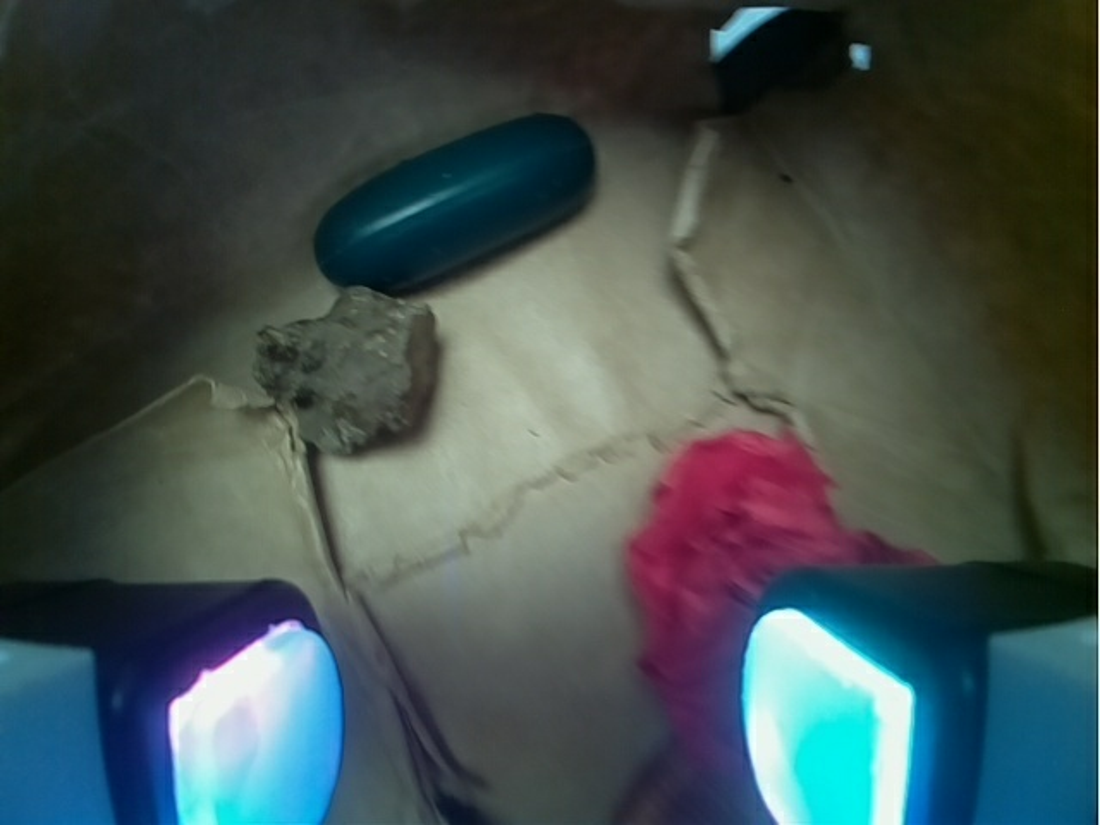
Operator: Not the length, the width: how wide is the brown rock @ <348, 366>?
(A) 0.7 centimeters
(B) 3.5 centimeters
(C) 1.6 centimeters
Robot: B
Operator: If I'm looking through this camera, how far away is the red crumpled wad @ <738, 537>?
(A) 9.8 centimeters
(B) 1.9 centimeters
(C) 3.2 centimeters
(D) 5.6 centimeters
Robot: A
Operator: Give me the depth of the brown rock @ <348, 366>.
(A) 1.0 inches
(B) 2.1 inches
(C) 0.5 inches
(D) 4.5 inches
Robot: D
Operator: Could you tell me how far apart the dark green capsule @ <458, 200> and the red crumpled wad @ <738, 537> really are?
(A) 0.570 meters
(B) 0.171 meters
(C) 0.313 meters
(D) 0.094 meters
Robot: D
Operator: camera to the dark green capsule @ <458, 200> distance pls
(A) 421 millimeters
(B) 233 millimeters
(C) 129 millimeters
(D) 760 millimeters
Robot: C
